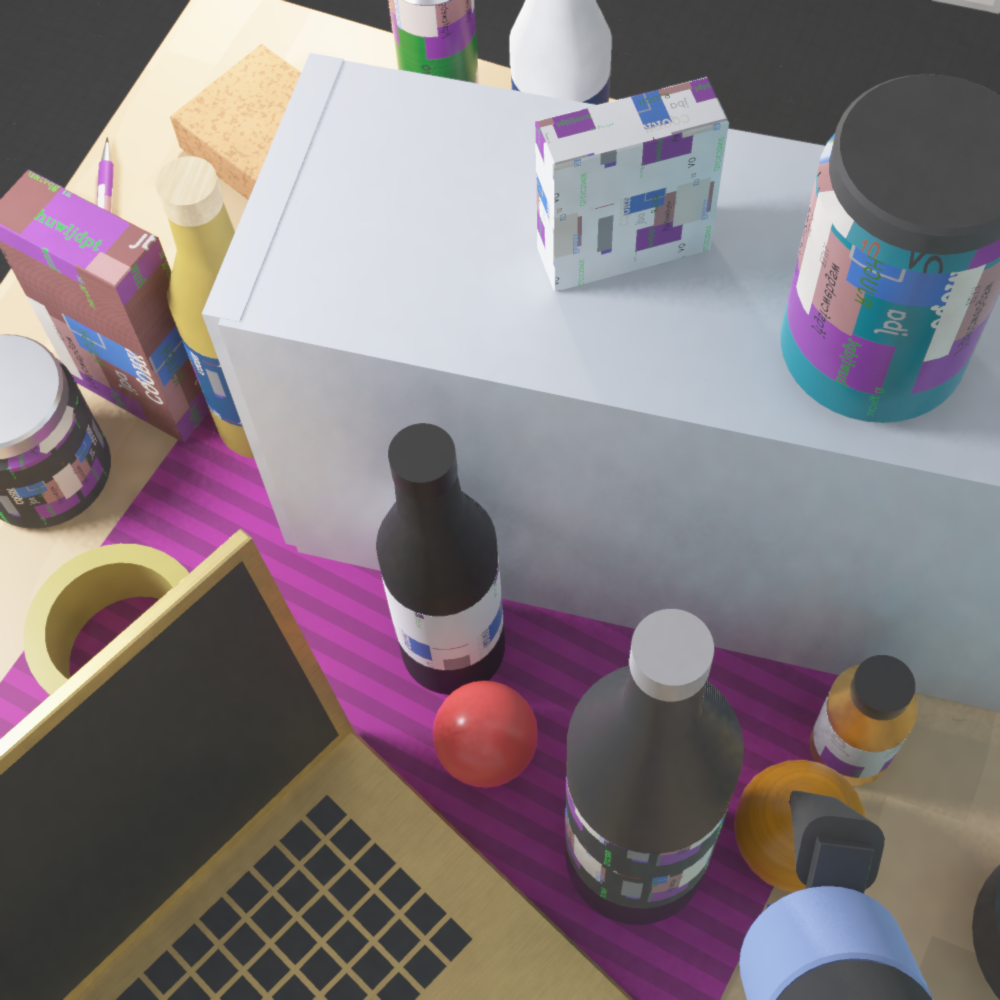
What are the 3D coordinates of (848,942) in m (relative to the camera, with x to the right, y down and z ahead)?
(0.121, 0.154, 0.539)

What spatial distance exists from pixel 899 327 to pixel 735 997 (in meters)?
0.38

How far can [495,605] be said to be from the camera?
80.8 centimetres

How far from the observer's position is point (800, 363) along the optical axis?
66.1cm

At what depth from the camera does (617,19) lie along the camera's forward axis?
193.9 centimetres

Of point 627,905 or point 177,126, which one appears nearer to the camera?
point 627,905

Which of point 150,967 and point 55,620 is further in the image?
point 55,620

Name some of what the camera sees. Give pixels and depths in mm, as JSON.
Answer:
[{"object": "bottle", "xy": [650, 774], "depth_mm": 628}]

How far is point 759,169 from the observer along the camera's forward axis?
0.73 m

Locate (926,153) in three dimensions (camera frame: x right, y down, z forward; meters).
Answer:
(0.155, -0.126, 0.566)

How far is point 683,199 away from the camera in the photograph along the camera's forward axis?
2.206 ft

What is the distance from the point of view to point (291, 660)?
770 mm

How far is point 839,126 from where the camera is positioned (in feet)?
1.88

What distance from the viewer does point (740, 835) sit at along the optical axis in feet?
2.62

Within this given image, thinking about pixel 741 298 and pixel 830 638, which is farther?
pixel 830 638

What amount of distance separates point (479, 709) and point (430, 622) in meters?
0.06

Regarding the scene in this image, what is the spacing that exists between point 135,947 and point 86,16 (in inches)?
58.15

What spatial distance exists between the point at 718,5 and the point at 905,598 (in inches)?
53.27
